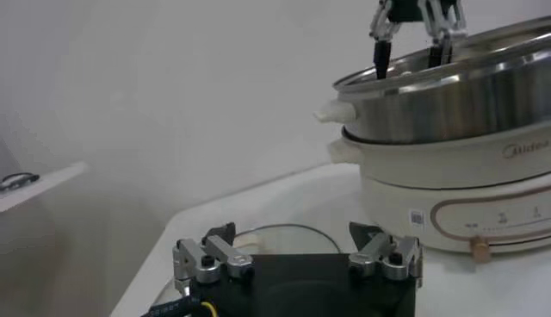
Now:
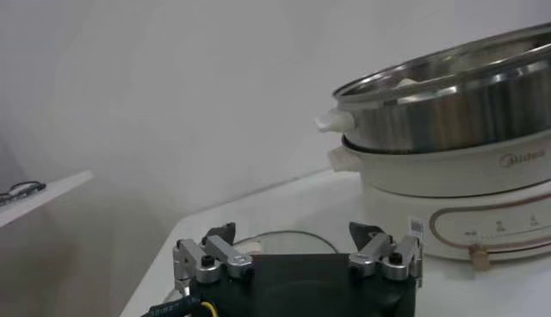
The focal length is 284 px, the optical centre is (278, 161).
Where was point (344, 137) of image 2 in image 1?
[344, 129]
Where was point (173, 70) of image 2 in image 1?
[171, 61]
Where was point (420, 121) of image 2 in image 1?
[422, 110]
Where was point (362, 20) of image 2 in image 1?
[362, 13]
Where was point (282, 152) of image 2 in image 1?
[281, 146]
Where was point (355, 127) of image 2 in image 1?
[356, 117]
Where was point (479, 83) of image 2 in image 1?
[483, 71]
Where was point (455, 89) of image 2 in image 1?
[457, 77]
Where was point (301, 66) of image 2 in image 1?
[301, 59]
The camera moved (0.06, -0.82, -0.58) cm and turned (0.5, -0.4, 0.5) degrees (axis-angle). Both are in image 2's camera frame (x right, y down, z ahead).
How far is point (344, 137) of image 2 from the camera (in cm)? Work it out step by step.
In image 1: (344, 129)
Lens distortion: small
Corrected for the turn = (344, 129) rotated by (-0.5, 0.4, -0.5) degrees = (346, 131)
Parallax in y = 131 − 137 = -6 px, too small to triangulate
Estimated depth ≈ 42.2 cm
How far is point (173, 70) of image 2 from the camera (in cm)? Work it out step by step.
In image 1: (171, 61)
Lens distortion: small
Corrected for the turn = (171, 61) rotated by (-0.5, 0.4, -0.5) degrees = (173, 65)
Parallax in y = 65 − 70 = -5 px, too small to triangulate
Estimated depth ≈ 66.9 cm
